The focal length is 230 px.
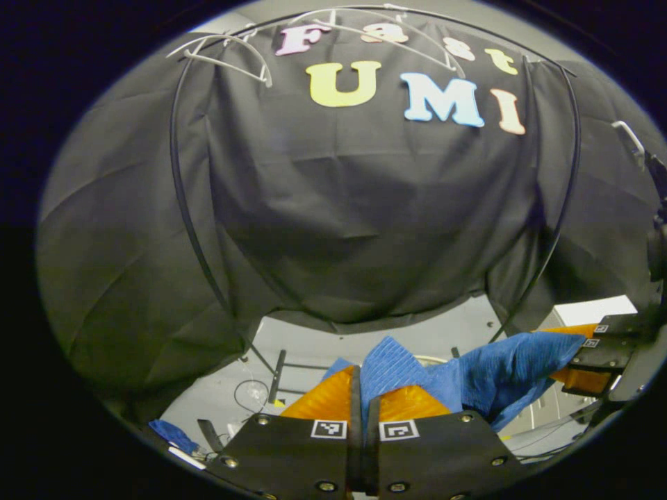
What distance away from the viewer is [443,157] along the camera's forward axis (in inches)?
28.42

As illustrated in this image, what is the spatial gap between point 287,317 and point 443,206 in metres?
1.07

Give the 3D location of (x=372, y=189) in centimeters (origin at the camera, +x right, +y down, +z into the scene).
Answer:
(14.3, -26.1, 80.9)

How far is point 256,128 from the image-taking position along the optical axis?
76.6cm

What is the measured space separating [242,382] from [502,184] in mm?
1720

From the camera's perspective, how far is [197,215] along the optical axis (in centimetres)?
90.0

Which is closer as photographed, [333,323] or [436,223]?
[436,223]

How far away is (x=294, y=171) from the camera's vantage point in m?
0.81

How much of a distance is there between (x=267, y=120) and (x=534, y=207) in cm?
136.4

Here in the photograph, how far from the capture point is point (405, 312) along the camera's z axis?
1.23 metres

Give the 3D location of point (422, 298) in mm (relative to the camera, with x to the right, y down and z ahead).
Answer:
(500, 317, 1154)

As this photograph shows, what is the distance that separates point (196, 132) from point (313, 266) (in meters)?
0.94

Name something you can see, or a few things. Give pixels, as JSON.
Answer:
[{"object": "blue ribbed garment", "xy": [506, 364]}]

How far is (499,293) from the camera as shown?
109.4cm

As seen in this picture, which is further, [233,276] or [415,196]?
[233,276]

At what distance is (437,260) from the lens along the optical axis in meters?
0.98

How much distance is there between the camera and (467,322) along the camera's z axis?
1069mm

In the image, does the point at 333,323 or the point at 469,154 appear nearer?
the point at 469,154
